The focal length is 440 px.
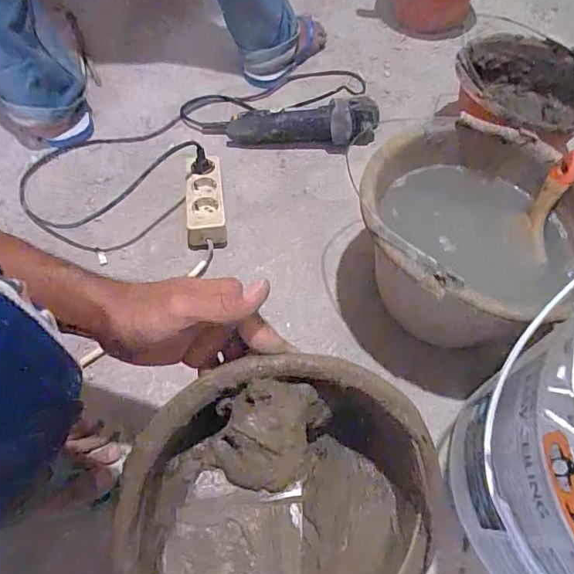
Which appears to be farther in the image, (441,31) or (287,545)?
(441,31)

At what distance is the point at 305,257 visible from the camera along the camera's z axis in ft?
2.204

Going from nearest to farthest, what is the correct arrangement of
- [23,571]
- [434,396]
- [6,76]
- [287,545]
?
1. [287,545]
2. [23,571]
3. [434,396]
4. [6,76]

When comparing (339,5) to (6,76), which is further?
(339,5)

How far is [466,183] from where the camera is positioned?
1.862 feet

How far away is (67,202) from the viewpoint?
2.394ft

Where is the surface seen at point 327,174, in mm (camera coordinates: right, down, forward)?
(71, -197, 742)

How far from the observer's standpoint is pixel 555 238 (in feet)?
1.735

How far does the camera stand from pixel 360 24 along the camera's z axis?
964 mm

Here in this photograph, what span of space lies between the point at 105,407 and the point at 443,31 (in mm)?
1019

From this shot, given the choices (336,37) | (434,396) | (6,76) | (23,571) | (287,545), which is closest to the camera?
(287,545)

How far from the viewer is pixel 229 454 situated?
33.8 cm

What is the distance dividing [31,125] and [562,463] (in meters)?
0.861

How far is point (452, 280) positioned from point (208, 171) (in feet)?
1.415

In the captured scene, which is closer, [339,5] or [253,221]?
[253,221]

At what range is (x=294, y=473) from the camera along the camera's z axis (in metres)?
0.343

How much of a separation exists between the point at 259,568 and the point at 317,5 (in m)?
1.086

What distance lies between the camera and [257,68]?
33.87 inches

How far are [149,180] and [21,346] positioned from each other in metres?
0.556

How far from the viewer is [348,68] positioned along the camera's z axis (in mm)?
874

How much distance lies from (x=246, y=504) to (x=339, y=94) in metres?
0.650

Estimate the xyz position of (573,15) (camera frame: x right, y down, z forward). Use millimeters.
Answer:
(749, -708, 1031)

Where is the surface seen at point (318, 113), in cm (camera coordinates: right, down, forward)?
(5.5, -29.6, 71.4)
